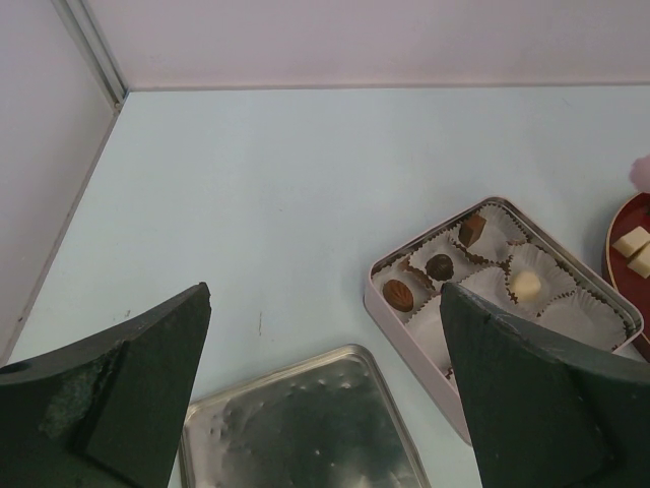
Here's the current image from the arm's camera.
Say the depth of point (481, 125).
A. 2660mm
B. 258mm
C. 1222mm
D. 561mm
D
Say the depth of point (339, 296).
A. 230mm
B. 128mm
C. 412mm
C
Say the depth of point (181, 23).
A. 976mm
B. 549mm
B
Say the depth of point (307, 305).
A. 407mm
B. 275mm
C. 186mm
A
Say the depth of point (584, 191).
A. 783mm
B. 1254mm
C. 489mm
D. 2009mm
C
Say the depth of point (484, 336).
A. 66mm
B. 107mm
B
